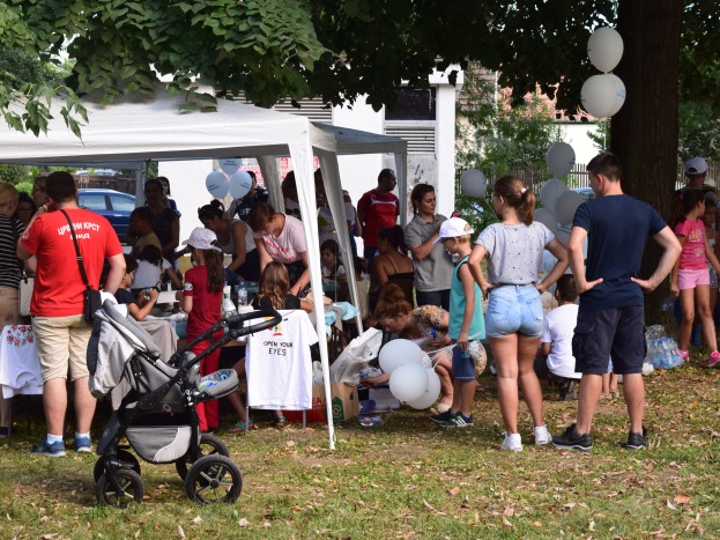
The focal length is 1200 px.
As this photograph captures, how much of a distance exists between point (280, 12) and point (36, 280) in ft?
8.74

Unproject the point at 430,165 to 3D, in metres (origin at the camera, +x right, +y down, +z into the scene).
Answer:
(1.56, -2.29, 26.43)

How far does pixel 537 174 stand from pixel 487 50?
19398mm

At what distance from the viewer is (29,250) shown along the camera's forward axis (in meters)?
7.89

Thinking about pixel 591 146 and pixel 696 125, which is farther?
pixel 591 146

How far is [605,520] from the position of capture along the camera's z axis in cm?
606

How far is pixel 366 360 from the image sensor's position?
9149 mm

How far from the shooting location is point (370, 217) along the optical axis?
47.4 ft

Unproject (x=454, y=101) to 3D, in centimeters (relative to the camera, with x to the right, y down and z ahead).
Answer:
(208, -371, 2634)

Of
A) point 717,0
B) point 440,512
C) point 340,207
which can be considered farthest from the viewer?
point 717,0

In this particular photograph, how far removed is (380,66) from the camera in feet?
39.9

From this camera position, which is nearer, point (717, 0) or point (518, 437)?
point (518, 437)

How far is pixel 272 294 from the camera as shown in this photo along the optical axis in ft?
29.3

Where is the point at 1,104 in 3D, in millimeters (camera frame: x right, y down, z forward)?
(-1702, -785, 5679)

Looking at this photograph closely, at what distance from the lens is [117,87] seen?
8839 mm

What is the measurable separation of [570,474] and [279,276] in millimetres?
2856

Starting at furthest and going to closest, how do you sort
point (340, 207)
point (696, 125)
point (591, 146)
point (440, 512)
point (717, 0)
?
point (591, 146) > point (696, 125) > point (717, 0) > point (340, 207) > point (440, 512)

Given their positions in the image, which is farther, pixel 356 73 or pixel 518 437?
pixel 356 73

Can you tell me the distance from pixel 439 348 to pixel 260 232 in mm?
2027

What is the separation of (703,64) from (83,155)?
996 cm

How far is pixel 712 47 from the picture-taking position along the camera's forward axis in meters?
15.2

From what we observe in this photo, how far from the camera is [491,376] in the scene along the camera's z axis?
462 inches

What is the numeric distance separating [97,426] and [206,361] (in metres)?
1.07
